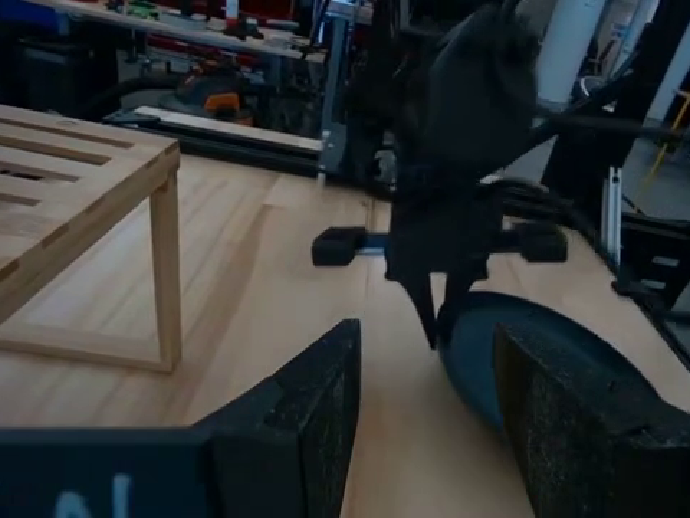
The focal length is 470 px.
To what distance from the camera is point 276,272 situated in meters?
0.478

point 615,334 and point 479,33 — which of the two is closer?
point 479,33

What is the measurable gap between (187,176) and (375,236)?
37.8cm

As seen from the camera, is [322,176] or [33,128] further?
[322,176]

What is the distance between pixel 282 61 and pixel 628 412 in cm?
320.1

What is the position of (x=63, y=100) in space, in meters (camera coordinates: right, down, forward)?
(-1.540, -0.875, 2.719)

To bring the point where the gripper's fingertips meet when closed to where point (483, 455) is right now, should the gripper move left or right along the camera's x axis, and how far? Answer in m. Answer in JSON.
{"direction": "right", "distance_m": 0.077}

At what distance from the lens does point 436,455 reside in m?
0.315

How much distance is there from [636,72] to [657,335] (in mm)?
367

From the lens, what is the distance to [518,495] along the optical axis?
29.5 cm

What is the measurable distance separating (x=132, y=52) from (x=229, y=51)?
740 mm

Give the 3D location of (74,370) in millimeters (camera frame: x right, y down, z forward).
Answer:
(-185, 77, 337)

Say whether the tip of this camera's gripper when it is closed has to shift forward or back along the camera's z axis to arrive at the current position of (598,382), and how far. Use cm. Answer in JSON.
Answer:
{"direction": "back", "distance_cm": 3.8}

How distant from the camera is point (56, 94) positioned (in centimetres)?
271.3

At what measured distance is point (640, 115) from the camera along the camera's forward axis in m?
0.629

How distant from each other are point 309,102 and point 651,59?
8.629ft

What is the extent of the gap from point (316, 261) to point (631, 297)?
430mm

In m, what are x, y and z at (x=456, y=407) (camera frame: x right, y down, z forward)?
(0.087, 0.116, 0.354)

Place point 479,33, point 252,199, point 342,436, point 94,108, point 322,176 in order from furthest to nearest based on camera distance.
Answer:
point 94,108 → point 322,176 → point 252,199 → point 479,33 → point 342,436

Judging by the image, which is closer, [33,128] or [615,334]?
[33,128]

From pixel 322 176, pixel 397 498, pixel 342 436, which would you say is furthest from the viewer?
pixel 322 176

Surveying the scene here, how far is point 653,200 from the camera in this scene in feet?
10.533

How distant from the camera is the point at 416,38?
0.923 feet

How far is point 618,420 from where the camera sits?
58mm

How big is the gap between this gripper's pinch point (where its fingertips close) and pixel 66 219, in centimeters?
15.2

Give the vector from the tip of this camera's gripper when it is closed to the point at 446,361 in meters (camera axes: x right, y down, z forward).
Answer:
(0.057, 0.059, 0.245)

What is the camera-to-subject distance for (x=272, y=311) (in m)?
0.424
